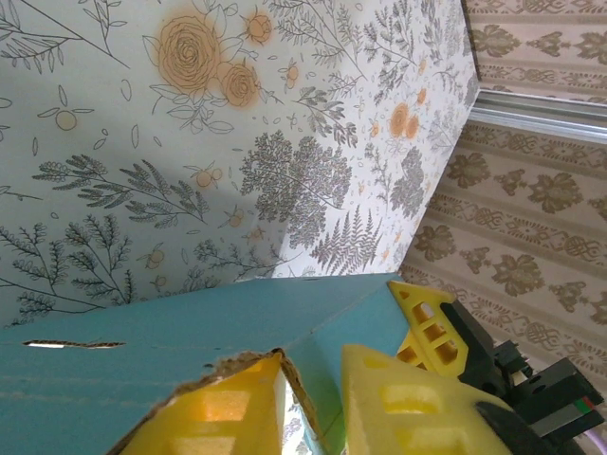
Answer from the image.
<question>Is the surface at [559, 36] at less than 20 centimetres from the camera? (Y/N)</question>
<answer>N.</answer>
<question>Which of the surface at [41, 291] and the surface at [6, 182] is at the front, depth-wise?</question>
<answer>The surface at [6, 182].</answer>
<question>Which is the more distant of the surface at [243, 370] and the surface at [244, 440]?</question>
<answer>The surface at [243, 370].</answer>
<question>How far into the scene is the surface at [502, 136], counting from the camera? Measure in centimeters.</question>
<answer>63.9 centimetres.</answer>
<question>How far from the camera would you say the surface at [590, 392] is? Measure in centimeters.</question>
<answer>15.6 centimetres.</answer>
